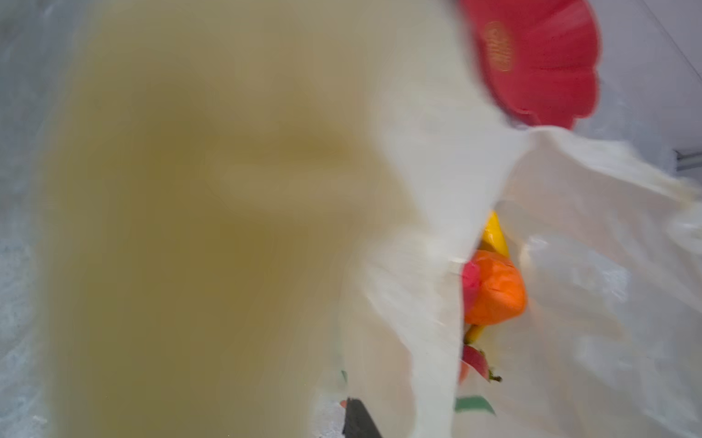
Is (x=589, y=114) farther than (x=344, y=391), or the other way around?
(x=589, y=114)

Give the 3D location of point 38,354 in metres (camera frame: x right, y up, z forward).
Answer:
(-0.181, -0.073, 0.154)

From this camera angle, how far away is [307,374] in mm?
238

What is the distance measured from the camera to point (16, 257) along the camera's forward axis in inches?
6.03

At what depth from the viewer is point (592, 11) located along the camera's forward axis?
17.97 inches

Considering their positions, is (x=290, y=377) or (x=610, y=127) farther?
(x=610, y=127)

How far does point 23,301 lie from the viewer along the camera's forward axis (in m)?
0.15

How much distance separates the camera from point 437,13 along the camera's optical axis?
342mm

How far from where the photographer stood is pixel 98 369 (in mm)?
169

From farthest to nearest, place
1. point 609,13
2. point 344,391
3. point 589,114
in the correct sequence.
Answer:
point 609,13 > point 589,114 > point 344,391

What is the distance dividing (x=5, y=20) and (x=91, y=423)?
0.23 metres

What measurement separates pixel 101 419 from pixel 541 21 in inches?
23.29

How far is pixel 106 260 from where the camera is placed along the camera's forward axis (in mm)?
176

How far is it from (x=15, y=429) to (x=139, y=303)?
8.6 cm

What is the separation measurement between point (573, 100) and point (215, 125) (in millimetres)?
458

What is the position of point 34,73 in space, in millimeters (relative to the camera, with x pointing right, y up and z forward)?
(-190, 82, 166)

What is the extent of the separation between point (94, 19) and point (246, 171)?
0.429 feet

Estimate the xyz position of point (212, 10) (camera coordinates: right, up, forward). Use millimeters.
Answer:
(-105, 146, 225)

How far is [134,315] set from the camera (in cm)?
18.1

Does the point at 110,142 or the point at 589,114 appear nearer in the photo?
the point at 110,142

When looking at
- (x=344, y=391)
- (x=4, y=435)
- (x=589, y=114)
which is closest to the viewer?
(x=4, y=435)

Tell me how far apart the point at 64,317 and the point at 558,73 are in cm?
57.2

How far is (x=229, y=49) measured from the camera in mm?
229
